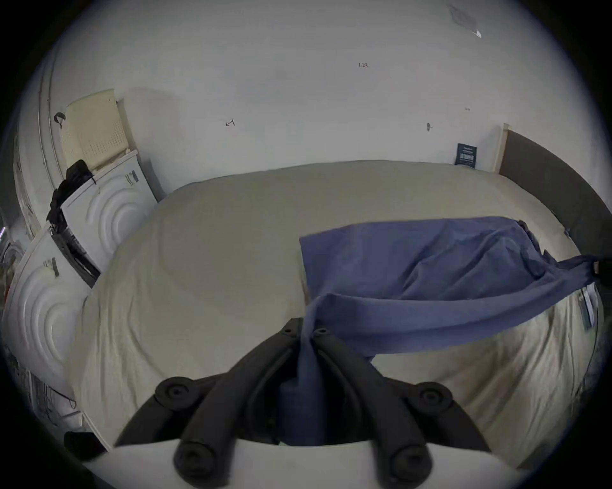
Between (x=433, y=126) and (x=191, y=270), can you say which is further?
(x=433, y=126)

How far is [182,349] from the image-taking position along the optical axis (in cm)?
21.7

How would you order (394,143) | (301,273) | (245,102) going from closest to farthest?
(301,273) → (245,102) → (394,143)

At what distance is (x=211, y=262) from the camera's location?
358 mm

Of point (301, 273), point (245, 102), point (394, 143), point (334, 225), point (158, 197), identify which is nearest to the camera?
point (301, 273)

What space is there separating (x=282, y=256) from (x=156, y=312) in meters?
0.297

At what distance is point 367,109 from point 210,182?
833 millimetres

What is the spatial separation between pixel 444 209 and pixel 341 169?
1.374 ft

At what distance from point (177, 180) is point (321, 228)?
3.356 ft

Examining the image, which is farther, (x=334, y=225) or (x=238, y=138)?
(x=238, y=138)

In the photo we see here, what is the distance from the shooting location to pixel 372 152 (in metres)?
0.774

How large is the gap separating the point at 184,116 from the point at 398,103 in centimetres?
105.5

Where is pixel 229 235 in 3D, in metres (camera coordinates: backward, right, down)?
(-0.425, -0.192, -0.025)

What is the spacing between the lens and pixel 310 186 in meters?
0.576

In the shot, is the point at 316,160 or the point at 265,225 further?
the point at 316,160

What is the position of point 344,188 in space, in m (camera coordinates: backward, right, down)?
(-0.532, 0.118, -0.174)

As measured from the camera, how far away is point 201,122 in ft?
2.188

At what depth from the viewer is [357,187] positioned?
53.2cm

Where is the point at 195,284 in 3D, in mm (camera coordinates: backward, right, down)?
(-316, -225, 80)

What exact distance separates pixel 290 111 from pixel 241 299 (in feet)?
2.578

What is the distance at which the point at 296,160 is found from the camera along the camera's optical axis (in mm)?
823

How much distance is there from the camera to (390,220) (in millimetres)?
389

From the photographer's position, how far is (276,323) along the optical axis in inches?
9.67
